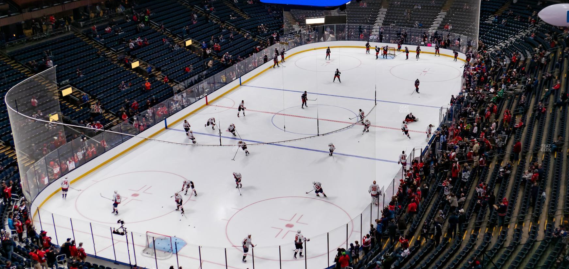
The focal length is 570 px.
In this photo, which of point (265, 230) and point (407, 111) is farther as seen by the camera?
point (407, 111)

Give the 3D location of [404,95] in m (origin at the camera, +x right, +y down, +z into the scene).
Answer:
(7.21, -2.34, 34.03)

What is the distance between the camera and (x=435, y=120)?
29933 mm

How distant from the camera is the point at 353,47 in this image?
46.8m

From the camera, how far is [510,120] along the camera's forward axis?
972 inches

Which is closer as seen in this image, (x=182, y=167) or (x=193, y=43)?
(x=182, y=167)

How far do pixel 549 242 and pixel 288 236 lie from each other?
8720mm

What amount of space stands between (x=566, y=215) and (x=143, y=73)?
2670 centimetres

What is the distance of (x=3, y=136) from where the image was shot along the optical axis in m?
26.1

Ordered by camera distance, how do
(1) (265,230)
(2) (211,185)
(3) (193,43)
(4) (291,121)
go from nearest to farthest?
1. (1) (265,230)
2. (2) (211,185)
3. (4) (291,121)
4. (3) (193,43)

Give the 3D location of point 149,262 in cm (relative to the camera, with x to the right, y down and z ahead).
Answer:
(-425, 407, 1850)

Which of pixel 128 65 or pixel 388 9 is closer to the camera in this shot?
pixel 128 65

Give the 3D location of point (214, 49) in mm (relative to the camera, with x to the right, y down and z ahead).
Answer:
(-5012, -6113, 41091)

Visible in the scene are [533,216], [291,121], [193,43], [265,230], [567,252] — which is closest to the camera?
[567,252]

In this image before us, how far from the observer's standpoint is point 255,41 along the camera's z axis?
4422 cm

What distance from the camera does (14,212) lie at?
21.2 metres

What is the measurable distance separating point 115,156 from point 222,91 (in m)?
10.3

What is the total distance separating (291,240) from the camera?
19.7 metres

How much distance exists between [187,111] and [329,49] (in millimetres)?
14130

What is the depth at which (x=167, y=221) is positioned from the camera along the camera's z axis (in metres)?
21.3

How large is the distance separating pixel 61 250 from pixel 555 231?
14918 millimetres

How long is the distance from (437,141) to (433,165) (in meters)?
2.84

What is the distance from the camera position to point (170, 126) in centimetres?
3102
